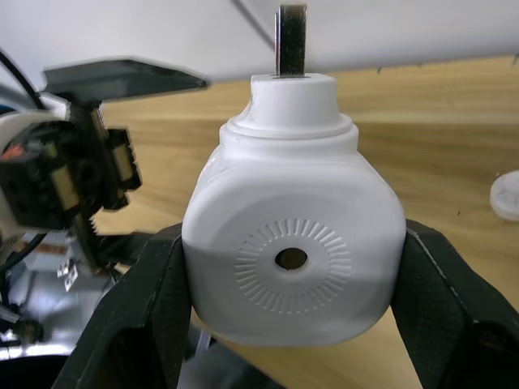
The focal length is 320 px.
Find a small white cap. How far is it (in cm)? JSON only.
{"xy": [508, 195], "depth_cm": 20.5}
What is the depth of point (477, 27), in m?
0.224
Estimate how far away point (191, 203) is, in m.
0.078
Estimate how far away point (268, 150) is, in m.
0.075
